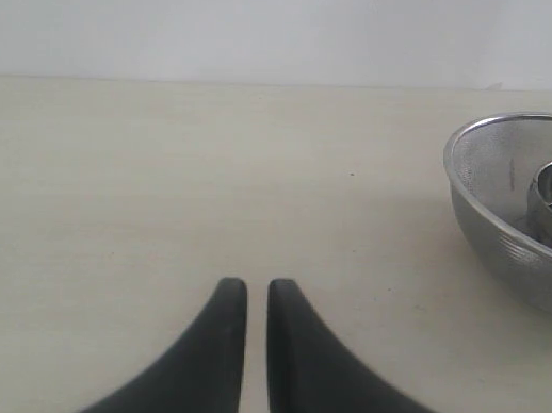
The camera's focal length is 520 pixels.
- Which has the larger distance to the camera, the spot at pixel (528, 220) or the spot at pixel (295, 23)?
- the spot at pixel (295, 23)
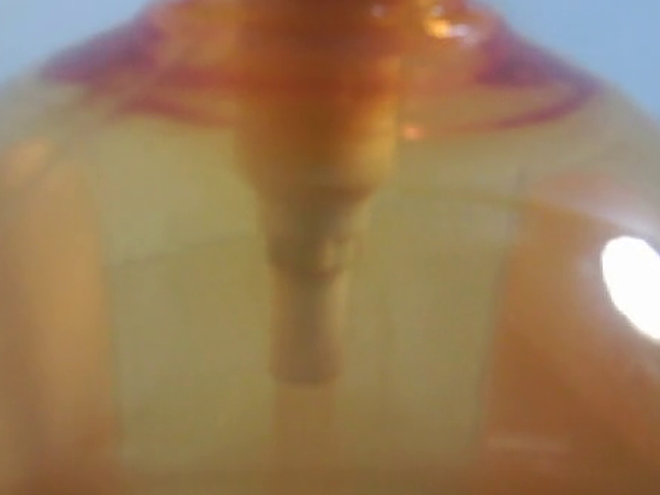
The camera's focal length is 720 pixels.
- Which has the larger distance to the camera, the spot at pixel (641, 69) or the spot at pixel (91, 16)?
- the spot at pixel (641, 69)
